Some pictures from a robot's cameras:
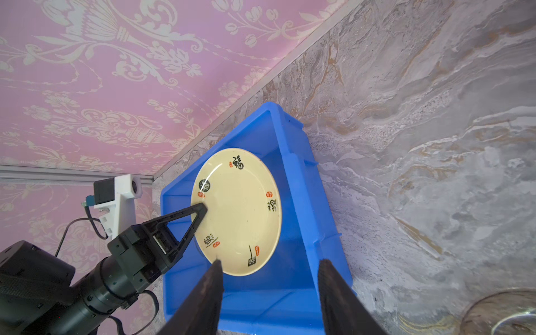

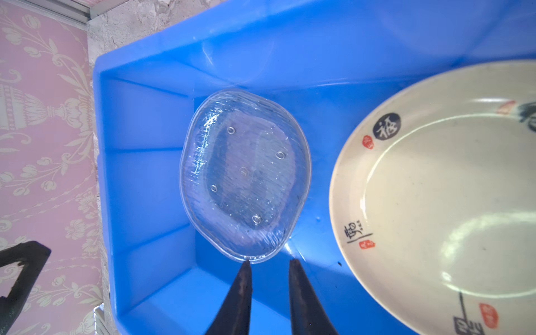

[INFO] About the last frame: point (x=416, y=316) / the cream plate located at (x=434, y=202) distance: 0.069 metres.
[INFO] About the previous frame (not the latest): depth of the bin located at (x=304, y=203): 0.193 metres.
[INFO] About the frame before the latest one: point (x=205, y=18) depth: 0.289 metres.
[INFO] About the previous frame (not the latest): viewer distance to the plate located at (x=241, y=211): 0.266 metres.
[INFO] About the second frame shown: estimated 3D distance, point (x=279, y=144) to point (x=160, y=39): 0.107 metres.
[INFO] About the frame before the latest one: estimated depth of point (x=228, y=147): 0.303 metres.
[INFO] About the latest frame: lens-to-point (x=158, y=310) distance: 0.200 metres.
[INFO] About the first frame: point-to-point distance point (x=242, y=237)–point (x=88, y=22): 0.356 metres.
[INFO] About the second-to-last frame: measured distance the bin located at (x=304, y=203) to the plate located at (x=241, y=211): 0.109 metres.
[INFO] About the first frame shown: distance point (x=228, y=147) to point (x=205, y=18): 0.188 metres.
